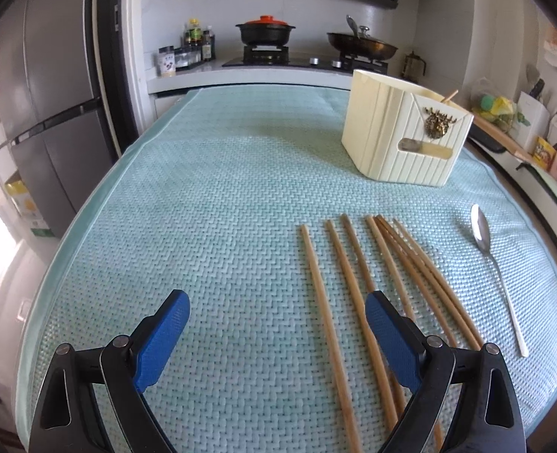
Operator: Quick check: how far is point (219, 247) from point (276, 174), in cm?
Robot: About 12.2cm, straight-line.
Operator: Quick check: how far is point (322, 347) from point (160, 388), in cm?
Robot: About 11.2cm, straight-line.
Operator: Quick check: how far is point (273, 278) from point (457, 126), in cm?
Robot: About 29.1cm, straight-line.
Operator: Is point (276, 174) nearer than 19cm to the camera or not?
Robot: No
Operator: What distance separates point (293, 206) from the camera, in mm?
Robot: 236mm, roughly.
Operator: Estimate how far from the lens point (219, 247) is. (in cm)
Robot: Roughly 19.5cm.
